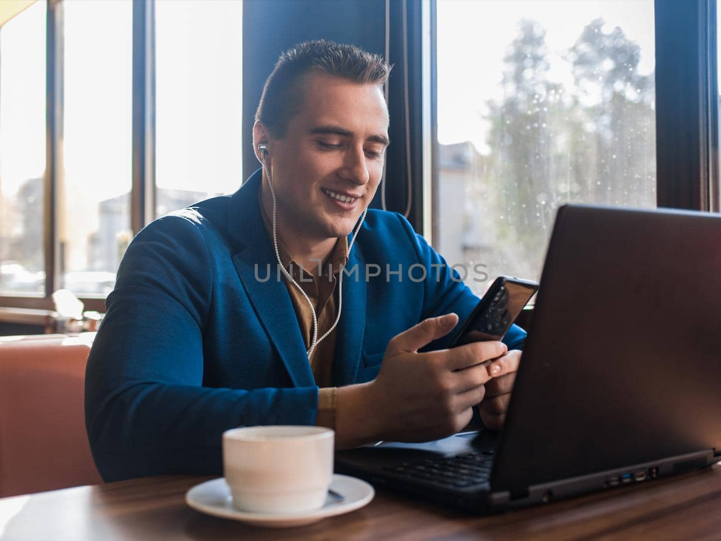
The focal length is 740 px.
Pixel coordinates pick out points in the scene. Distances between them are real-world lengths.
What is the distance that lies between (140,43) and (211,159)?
0.82 metres

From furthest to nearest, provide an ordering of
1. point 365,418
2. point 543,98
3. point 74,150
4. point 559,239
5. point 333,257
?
point 74,150
point 543,98
point 333,257
point 365,418
point 559,239

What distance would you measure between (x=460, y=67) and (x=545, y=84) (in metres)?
0.35

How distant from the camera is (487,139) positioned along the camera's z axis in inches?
85.7

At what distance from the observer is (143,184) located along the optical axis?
3677 mm

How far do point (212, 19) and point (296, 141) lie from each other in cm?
208

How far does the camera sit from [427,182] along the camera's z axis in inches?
92.5

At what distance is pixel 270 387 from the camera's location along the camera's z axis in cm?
126

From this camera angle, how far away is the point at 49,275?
4531 millimetres

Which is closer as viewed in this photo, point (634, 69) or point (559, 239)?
point (559, 239)

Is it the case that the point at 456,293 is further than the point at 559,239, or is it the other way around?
the point at 456,293

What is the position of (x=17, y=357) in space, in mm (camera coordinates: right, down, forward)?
(-684, 174, 1496)

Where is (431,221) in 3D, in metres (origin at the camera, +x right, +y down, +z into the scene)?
(0.23, -0.16, 2.35)

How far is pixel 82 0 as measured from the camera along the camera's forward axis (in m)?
4.30

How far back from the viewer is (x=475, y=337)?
94 cm

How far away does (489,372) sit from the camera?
95cm

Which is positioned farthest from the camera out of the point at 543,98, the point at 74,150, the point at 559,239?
the point at 74,150

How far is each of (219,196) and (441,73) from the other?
3.51 feet

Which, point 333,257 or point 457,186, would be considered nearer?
point 333,257

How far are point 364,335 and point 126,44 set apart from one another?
119 inches

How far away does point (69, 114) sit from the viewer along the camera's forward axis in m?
4.44

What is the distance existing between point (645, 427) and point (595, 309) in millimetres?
188

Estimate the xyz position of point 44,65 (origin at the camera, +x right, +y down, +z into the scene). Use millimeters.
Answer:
(-1964, -1272, 4649)
